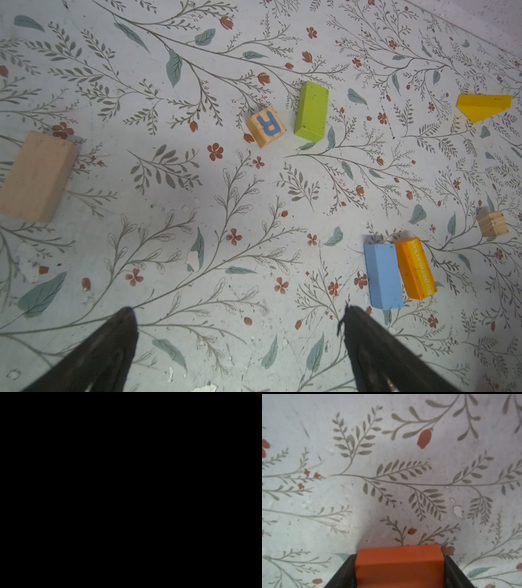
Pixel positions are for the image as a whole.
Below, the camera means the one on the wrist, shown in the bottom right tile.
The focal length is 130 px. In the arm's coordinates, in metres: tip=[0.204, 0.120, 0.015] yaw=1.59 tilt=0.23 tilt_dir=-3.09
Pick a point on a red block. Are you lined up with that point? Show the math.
Red block: pixel (399, 570)
Spot straight below the gripper: (399, 562)
Offset right in the picture ≈ 0.000 m
Offset up in the picture ≈ 0.003 m
Picture right, in the arm's axes = (cos(yaw), sin(yaw)) = (cos(1.59), sin(1.59)) = (-0.019, 1.000)
Picture up, in the arm's axes = (-sin(yaw), cos(yaw)) = (-1.000, -0.019)
Move = offset right * picture right + offset up * picture up = 0.000 * (-0.019, 1.000) + 0.003 * (-1.000, -0.019) = (-0.003, 0.000) m
Target = tip + move = (0.204, 0.120) + (-0.003, 0.000) = (0.201, 0.120) m
Length of the move = sqrt((-0.003)^2 + 0.000^2) = 0.003 m
Lined up (within 0.02 m)? 0.003 < 0.02, so yes
